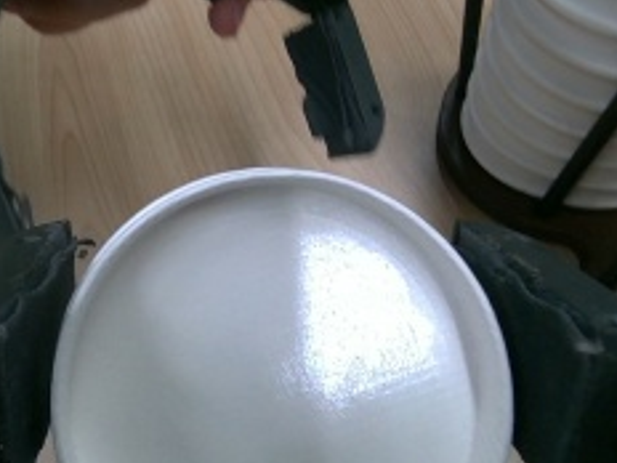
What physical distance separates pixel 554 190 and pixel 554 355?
0.163m

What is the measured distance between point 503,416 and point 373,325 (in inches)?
0.79

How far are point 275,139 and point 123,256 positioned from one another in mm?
207

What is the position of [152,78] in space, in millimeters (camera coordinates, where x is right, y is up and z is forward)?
(-84, 82, 301)

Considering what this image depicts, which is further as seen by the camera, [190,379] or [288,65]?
[288,65]

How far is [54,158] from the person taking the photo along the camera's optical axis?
0.922ft

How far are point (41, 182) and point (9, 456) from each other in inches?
9.35

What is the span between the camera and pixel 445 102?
0.272 m

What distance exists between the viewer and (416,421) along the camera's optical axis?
0.082 meters

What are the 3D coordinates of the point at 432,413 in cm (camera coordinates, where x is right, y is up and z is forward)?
(1.6, -2.5, 8.3)

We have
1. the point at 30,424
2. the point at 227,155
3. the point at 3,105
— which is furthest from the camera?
the point at 3,105

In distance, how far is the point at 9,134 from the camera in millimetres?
290

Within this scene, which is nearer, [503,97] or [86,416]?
[86,416]

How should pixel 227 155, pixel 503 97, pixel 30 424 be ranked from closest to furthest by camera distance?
pixel 30 424
pixel 503 97
pixel 227 155

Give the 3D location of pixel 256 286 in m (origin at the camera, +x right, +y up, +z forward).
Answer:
(-0.007, -0.008, 0.081)

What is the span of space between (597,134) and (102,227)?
0.199 m

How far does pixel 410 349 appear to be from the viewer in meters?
0.084

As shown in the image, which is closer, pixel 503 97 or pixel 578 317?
pixel 578 317

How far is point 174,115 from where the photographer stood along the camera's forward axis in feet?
0.949

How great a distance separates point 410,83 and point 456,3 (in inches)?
2.27

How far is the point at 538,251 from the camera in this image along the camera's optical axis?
9.4cm

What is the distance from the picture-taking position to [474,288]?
0.083m

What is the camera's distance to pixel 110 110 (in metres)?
0.294
